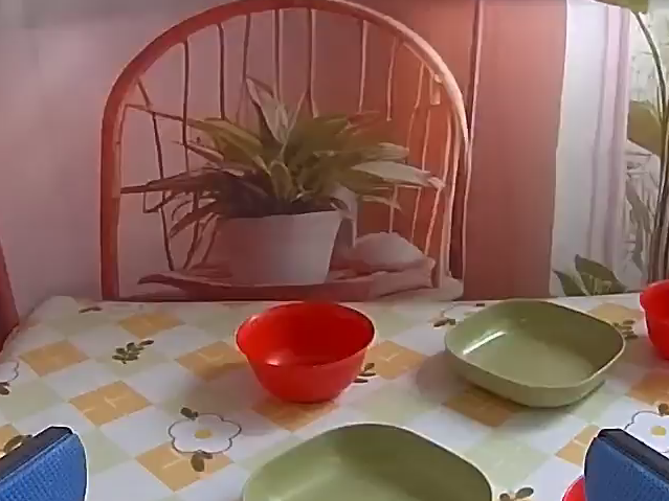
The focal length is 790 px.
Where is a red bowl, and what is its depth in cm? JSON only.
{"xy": [296, 334], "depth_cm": 69.5}
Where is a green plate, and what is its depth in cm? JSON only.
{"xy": [535, 353], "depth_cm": 69.9}
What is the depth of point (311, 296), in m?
0.911
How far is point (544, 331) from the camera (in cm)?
71.8
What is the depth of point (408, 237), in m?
0.915
